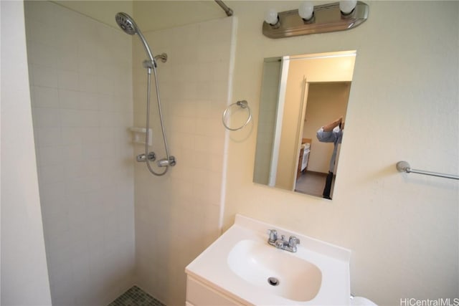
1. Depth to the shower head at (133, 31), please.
102.1 cm
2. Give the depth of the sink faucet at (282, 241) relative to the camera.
98.8 cm
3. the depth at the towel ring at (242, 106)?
104.7 cm
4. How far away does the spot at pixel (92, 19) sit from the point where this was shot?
116.9 cm
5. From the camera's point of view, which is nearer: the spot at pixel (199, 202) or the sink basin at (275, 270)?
the sink basin at (275, 270)
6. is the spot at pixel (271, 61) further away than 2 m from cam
no
